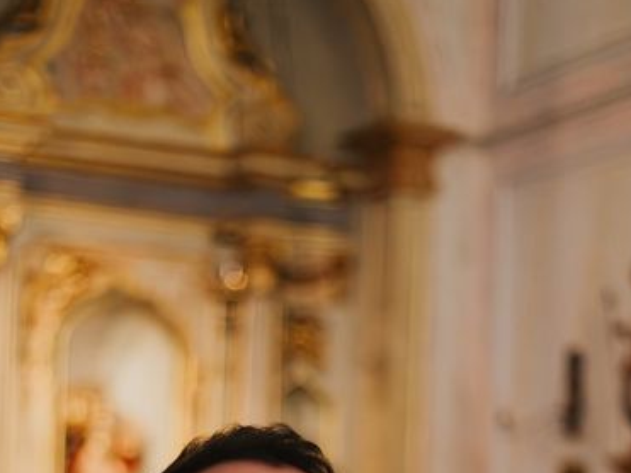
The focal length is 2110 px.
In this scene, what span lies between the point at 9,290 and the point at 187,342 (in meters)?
1.17

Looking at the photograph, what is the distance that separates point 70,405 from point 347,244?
1995mm

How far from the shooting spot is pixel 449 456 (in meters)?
11.9

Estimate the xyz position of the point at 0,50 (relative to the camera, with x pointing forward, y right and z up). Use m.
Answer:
(11.82, -1.77, 1.05)

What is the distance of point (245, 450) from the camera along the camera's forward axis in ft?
9.95

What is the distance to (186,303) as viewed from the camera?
12329 millimetres

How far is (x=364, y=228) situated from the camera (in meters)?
12.5

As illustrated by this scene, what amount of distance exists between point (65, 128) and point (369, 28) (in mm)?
1846

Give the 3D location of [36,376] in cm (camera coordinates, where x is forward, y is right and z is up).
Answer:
(1169, -155, -78)

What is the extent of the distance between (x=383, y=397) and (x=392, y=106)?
1.66 meters

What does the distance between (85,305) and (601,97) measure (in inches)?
124

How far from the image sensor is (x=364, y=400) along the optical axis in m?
12.2

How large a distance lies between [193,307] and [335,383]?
39.2 inches

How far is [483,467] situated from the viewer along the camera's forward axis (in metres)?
11.9

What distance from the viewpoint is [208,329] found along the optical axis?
1237cm

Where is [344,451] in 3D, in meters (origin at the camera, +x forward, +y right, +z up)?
(12.46, 0.17, -1.27)

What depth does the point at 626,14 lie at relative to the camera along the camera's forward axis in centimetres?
1113

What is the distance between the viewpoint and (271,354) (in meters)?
12.5
